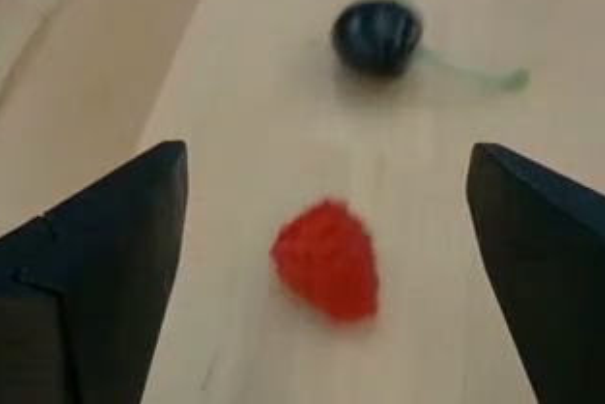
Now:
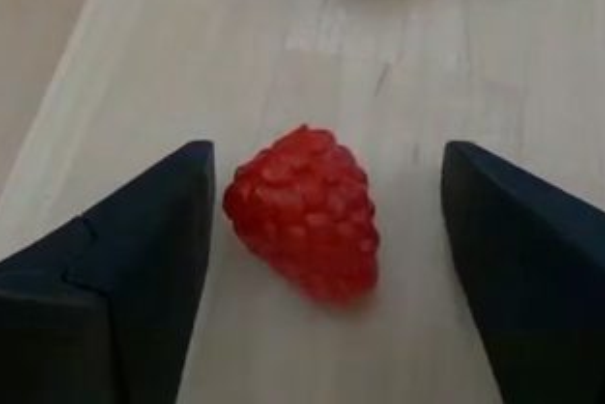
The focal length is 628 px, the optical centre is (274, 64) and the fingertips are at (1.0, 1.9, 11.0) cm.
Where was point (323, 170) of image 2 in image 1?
[341, 229]
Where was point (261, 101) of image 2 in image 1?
[292, 181]
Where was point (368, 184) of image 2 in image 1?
[372, 241]
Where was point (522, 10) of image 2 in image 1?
[479, 118]
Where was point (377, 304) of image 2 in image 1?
[380, 330]
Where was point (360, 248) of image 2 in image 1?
[367, 286]
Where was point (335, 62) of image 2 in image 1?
[345, 153]
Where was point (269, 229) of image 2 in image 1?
[302, 272]
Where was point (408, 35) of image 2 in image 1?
[397, 134]
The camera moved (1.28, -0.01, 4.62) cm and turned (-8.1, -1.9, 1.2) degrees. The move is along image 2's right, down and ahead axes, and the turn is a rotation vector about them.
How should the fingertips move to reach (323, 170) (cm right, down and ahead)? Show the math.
Same point in image 1: (341, 229)
Lens distortion: small
With the camera's turn undone = (341, 229) rotated by (8.1, 1.9, -1.2) degrees = (363, 136)
Parallax in x = 363 - 323 = 40 px
Pixels from centre = 363 - 274 = 89 px
Depth = (focal length * move right - pixels from centre * move ahead) / parallax = (628 * 1.28 - 89 * 4.62) / 40 = (803.84 - 411.18) / 40 = 392.66 / 40 = 9.8 cm
Right of the camera = (x - centre x) * depth / focal length = (323 - 274) * 9.8 / 628 = 0.8 cm
Down from the camera = (y - centre y) * depth / focal length = (170 - 64) * 9.8 / 628 = 1.7 cm
From the fingertips = (right, down, depth) - fingertips = (0.8, 1.7, 9.8) - (1.0, 1.9, 11.0) = (-0.2, -0.2, -1.2) cm
Between the fingers? yes
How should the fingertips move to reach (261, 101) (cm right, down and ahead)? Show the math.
Same point in image 1: (292, 181)
Lens distortion: small
With the camera's turn undone = (292, 181) rotated by (8.1, 1.9, -1.2) degrees = (314, 90)
Parallax in x = 314 - 261 = 53 px
Pixels from centre = 314 - 274 = 40 px
Depth = (focal length * move right - pixels from centre * move ahead) / parallax = (628 * 1.28 - 40 * 4.62) / 53 = (803.84 - 184.8) / 53 = 619.04 / 53 = 11.7 cm
Right of the camera = (x - centre x) * depth / focal length = (261 - 274) * 11.7 / 628 = -0.2 cm
Down from the camera = (y - centre y) * depth / focal length = (101 - 64) * 11.7 / 628 = 0.7 cm
From the fingertips = (right, down, depth) - fingertips = (-0.2, 0.7, 11.7) - (1.0, 1.9, 11.0) = (-1.2, -1.2, 0.7) cm
Between the fingers? maybe
